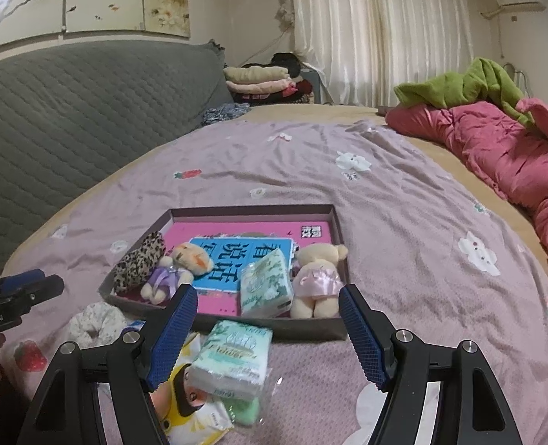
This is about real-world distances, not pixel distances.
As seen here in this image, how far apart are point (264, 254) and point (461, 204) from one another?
1.389 ft

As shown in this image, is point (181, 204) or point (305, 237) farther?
point (181, 204)

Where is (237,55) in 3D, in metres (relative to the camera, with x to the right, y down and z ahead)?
(-0.414, -1.917, 2.278)

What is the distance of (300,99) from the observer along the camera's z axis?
1.810 metres

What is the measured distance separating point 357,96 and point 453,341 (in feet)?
9.256

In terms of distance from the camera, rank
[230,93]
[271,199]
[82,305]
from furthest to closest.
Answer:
[230,93] → [271,199] → [82,305]

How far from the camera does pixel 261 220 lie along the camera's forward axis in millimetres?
415

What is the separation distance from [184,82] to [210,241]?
1.198m

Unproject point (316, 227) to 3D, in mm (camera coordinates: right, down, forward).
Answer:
(68, 8, 387)

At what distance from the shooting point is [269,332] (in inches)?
8.08

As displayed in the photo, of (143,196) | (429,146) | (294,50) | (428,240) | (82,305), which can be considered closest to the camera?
(82,305)

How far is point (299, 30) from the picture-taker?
205.3 cm

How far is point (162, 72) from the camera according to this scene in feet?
3.164

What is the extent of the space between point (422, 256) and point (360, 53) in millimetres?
2722

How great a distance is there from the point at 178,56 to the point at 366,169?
1.254 m

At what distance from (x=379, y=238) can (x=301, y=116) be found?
1.049 m

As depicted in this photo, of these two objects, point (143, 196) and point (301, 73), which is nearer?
point (143, 196)

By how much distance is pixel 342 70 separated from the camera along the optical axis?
2253mm

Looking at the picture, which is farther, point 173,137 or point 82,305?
point 173,137

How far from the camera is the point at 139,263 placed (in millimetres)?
253

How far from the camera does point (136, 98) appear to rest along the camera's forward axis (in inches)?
32.24

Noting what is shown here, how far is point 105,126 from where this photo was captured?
0.680 meters

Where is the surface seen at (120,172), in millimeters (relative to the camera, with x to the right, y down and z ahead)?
(-541, -177, 718)
